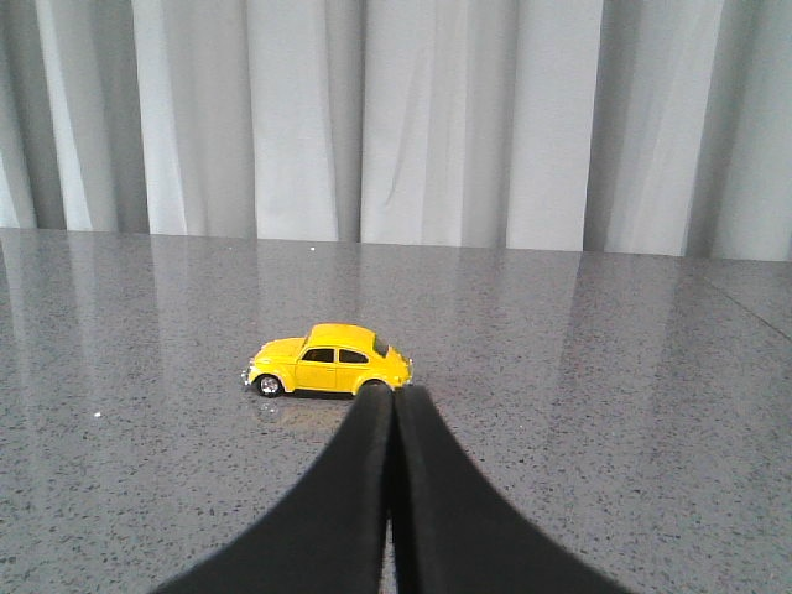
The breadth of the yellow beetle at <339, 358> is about 0.044 metres.
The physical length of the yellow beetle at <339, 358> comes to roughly 0.101 metres.
